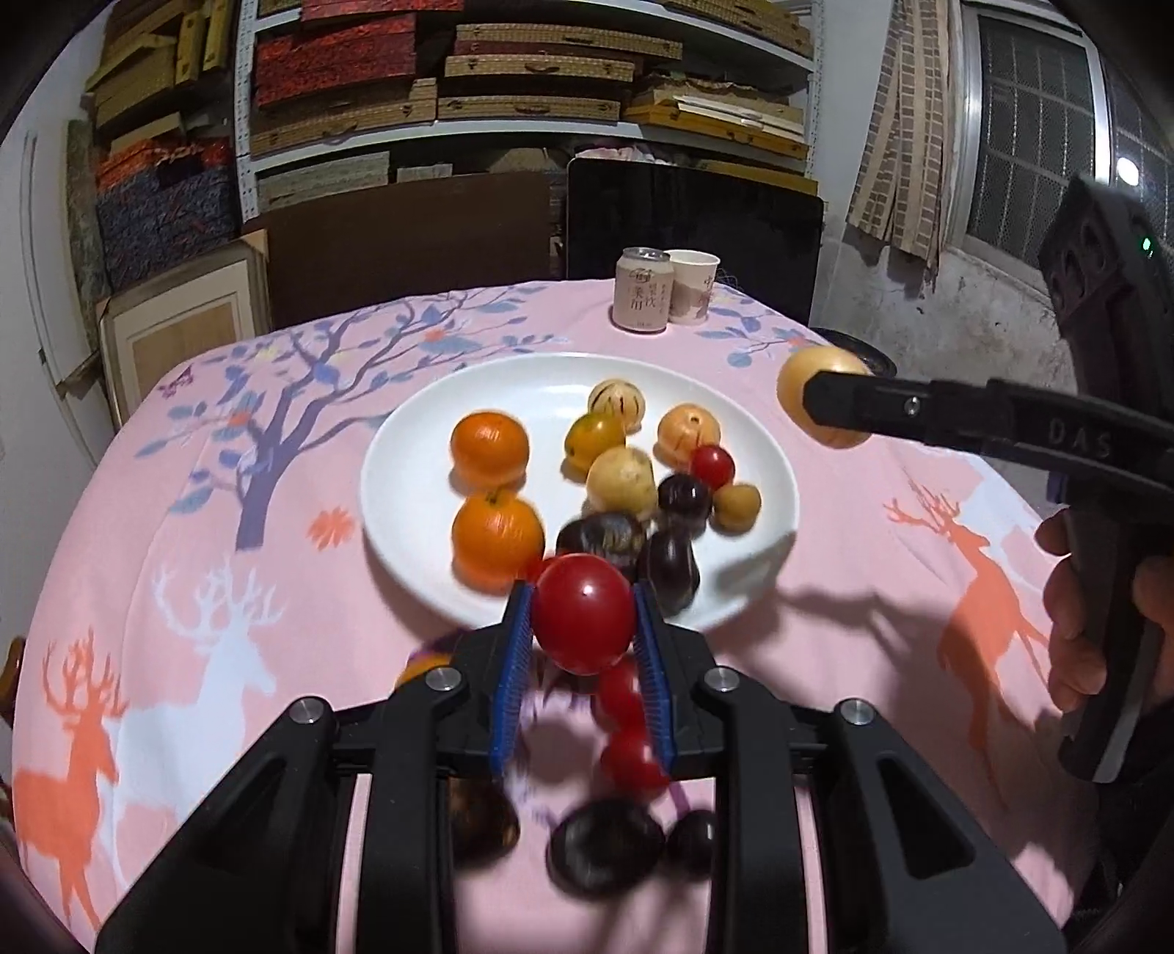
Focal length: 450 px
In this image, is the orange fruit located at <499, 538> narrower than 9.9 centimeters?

yes

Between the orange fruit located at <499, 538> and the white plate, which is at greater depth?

the white plate

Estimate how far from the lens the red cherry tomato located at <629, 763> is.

14.2 centimeters

